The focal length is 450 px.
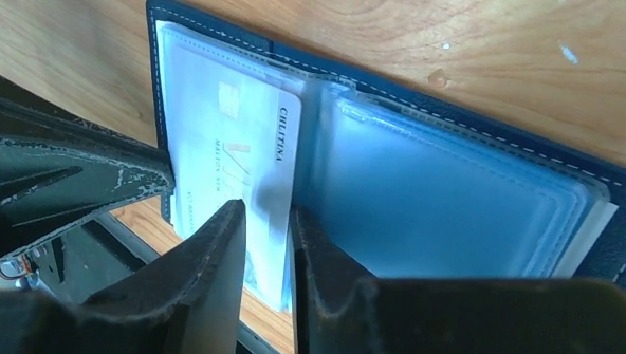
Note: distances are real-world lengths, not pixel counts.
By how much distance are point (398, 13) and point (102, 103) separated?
155 millimetres

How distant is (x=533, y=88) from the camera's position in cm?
9.9

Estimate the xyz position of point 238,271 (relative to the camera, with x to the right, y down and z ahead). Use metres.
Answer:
(-0.023, 0.028, 0.138)

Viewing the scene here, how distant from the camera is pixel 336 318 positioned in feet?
0.142

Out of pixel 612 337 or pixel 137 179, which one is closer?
pixel 612 337

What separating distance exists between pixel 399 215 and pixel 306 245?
3.0cm

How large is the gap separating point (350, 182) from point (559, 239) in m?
0.051

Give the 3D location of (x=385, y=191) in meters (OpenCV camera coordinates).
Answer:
(0.019, 0.004, 0.121)

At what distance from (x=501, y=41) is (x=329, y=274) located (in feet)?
0.201

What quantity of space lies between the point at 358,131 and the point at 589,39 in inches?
2.08

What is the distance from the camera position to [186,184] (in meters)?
0.175

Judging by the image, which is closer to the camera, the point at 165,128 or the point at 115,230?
the point at 165,128

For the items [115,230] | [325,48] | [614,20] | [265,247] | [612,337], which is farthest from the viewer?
[115,230]

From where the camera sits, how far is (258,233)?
158 millimetres

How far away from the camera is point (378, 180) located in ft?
0.397

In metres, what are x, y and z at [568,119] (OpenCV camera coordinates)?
(0.053, -0.012, 0.098)

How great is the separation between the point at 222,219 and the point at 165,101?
0.061 meters

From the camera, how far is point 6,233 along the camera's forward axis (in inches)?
6.67

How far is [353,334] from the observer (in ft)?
0.129

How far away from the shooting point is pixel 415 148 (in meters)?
0.111

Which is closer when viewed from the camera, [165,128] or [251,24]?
[251,24]

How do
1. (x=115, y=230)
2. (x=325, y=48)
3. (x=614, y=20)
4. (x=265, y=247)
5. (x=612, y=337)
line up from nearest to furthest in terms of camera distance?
(x=612, y=337) < (x=614, y=20) < (x=325, y=48) < (x=265, y=247) < (x=115, y=230)

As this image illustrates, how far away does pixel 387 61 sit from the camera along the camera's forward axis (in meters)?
0.115
